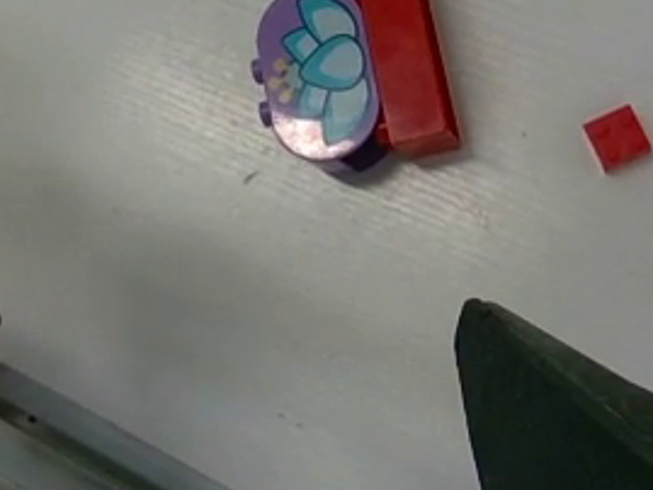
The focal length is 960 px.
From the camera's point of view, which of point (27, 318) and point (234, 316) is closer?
point (234, 316)

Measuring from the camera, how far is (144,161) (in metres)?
0.371

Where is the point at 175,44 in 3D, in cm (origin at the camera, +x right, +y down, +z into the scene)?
(-6.0, -7.9, 37.1)

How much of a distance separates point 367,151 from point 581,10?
8.7 centimetres

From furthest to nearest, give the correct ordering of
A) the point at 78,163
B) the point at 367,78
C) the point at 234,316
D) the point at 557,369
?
1. the point at 78,163
2. the point at 234,316
3. the point at 367,78
4. the point at 557,369

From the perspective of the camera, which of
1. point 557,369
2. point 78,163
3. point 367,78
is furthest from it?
point 78,163

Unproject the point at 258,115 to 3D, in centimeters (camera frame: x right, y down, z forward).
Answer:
(-2.6, -4.9, 35.8)

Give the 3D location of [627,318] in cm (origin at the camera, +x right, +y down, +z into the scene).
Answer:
(9.5, 2.3, 31.8)

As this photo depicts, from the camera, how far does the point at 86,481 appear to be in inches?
14.80

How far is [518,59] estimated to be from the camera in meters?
0.334

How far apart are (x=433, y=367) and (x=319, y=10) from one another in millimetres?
128

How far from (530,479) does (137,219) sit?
0.271 m

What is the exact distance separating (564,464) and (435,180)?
0.235 metres

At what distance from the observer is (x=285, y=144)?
32.3cm

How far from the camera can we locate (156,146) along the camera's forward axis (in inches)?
14.56

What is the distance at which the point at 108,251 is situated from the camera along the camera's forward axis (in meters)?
0.372

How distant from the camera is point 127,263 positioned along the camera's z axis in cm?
36.9

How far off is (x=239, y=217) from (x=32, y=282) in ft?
0.307

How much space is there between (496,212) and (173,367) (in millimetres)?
132

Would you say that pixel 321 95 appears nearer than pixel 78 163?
Yes

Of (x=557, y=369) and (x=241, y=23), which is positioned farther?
(x=241, y=23)

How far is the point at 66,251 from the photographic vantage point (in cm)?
37.7

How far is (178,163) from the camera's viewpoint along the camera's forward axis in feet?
1.202
